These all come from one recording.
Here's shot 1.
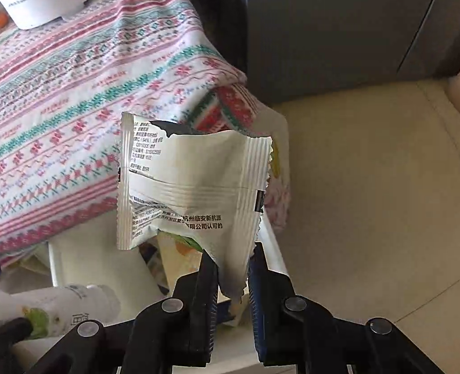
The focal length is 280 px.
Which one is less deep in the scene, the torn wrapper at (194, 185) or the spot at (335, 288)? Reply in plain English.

The closer one is the torn wrapper at (194, 185).

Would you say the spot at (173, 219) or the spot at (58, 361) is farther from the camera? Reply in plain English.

The spot at (173, 219) is farther.

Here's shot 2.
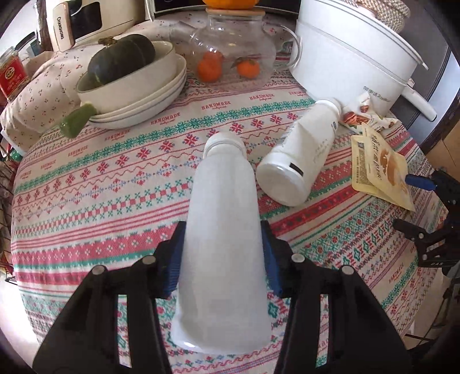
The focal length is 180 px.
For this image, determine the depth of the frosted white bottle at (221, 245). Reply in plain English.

Approximately 8.4 cm.

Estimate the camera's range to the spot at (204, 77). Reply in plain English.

Around 23.8 cm.

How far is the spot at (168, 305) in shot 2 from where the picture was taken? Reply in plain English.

11.4 cm.

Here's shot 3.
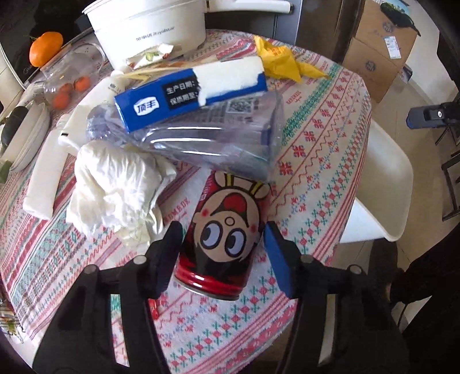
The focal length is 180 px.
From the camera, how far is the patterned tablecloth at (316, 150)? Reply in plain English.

17.5 cm, roughly.

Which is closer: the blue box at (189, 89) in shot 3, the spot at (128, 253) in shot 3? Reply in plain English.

the blue box at (189, 89) in shot 3

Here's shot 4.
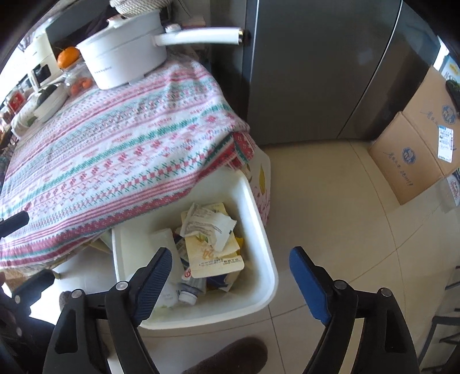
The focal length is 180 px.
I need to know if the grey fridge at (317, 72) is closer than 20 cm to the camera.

nope

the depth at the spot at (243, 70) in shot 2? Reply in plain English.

About 24.2 cm.

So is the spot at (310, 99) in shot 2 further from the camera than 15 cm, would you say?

yep

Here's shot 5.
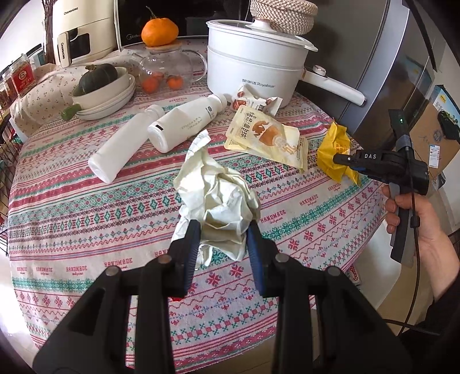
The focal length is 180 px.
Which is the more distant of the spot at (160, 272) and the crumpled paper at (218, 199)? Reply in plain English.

Farther: the crumpled paper at (218, 199)

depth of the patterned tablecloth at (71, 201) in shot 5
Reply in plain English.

About 20.1 cm.

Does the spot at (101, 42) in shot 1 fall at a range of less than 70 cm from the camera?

yep

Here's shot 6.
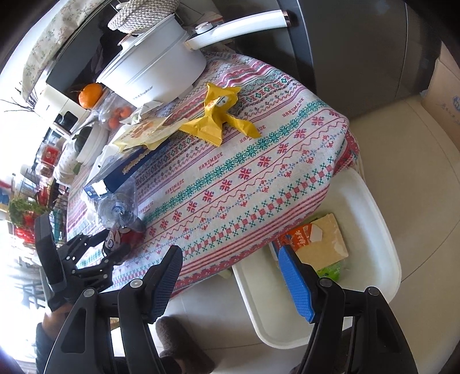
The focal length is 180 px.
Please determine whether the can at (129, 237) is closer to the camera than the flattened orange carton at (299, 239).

yep

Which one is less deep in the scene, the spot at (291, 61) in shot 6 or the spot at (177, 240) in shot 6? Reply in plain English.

Pretty sure it's the spot at (177, 240) in shot 6.

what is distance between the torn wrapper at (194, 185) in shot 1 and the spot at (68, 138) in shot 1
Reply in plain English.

~19.7 cm

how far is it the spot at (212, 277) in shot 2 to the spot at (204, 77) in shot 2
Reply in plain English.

About 26.3 cm, straight-line.

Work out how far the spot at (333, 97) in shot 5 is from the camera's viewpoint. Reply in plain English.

About 45.0 cm from the camera.

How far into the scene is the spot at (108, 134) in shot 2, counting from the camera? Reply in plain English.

Maybe 20.1 cm.

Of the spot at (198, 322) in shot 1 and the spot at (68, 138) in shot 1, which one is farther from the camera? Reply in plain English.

My answer is the spot at (68, 138) in shot 1.

